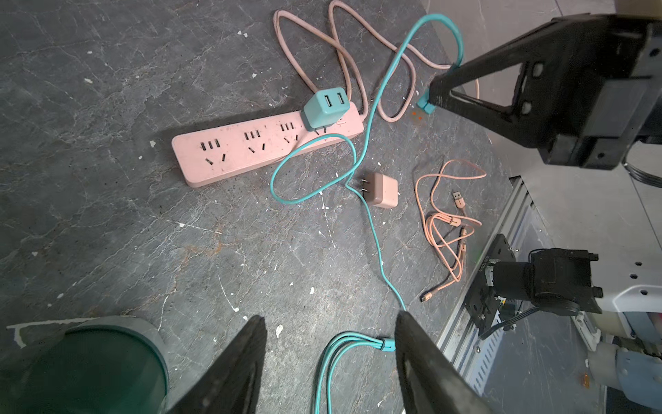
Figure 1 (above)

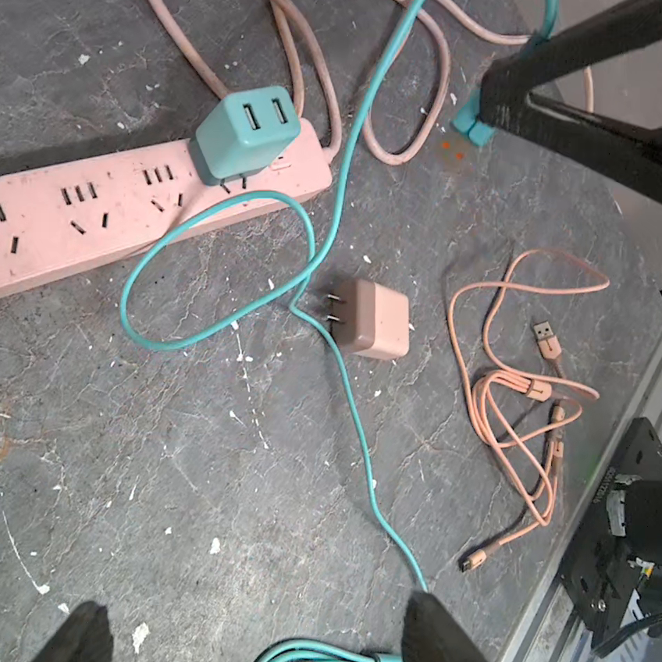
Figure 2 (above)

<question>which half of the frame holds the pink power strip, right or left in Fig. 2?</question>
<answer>left</answer>
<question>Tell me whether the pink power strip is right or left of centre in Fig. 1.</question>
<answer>left</answer>
